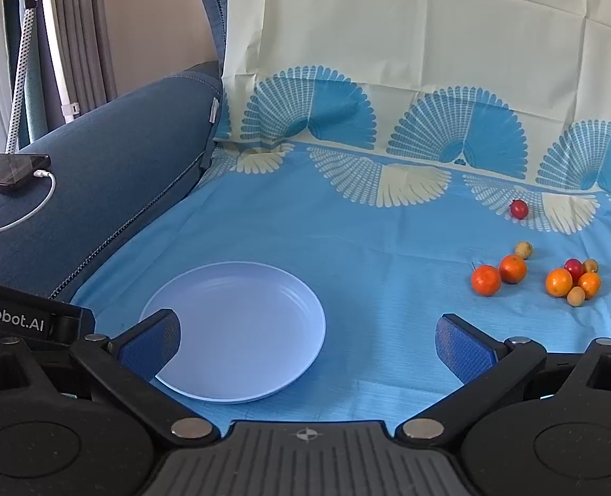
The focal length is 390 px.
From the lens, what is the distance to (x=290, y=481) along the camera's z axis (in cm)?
4.8

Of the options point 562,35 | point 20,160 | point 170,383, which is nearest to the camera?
point 170,383

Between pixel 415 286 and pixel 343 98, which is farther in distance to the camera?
pixel 343 98

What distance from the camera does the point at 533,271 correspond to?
0.475 metres

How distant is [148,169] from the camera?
0.555 m

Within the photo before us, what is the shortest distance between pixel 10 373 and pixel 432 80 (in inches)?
28.13

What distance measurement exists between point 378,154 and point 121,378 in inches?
26.98

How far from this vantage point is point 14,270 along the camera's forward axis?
1.090 feet

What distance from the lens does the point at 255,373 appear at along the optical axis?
363mm

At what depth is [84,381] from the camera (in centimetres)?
7.7

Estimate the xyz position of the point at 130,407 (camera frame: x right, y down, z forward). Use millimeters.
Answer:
(-32, 30, 63)

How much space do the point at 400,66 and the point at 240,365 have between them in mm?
561

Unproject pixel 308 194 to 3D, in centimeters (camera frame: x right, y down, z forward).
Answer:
(0.5, -8.5, 62.4)

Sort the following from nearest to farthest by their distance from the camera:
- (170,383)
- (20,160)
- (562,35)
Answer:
(170,383) → (20,160) → (562,35)

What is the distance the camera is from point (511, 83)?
59.5cm

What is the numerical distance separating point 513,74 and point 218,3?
601 mm

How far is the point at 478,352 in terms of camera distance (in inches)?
3.98

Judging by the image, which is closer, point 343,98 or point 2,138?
point 343,98

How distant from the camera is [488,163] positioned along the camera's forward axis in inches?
26.20

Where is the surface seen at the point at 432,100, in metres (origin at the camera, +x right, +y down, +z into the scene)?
(0.229, -0.263, 0.646)

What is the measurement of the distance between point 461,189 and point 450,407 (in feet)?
2.094

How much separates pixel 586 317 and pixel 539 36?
1.623 feet

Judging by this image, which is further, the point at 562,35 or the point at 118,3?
the point at 118,3
